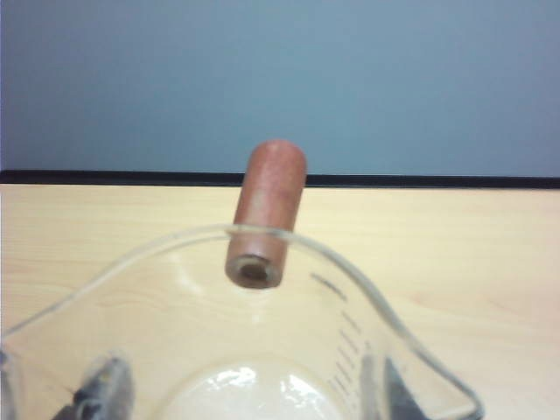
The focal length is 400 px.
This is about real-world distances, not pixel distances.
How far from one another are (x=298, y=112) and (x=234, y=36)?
0.412 feet

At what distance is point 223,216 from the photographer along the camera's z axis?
545 millimetres

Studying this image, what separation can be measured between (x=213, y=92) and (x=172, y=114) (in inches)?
2.82

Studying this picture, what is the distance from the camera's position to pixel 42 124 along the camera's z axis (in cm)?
60.1

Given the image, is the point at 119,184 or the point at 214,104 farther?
the point at 119,184

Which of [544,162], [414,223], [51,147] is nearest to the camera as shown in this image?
[414,223]

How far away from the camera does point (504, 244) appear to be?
44.0 centimetres

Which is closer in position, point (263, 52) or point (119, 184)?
point (263, 52)

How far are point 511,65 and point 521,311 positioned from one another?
29.6 cm

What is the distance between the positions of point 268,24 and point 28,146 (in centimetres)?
42.9

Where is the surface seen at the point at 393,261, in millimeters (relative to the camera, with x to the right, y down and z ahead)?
(120, 58, 440)

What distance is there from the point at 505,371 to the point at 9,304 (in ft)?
1.680

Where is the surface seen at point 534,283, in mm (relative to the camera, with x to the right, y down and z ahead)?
(246, 73, 394)

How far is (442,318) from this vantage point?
1.223 feet

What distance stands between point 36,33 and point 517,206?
0.652m

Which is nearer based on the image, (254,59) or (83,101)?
(254,59)

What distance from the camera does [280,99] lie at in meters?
0.535

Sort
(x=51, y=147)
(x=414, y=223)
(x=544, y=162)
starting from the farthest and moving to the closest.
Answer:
(x=51, y=147), (x=544, y=162), (x=414, y=223)

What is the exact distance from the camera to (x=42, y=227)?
1.889ft

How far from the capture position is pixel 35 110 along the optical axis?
1.928ft

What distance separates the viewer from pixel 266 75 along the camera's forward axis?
51.7 cm

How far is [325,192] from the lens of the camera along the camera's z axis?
0.562 meters

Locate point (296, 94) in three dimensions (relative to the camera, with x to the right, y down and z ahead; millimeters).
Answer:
(15, -151, 529)
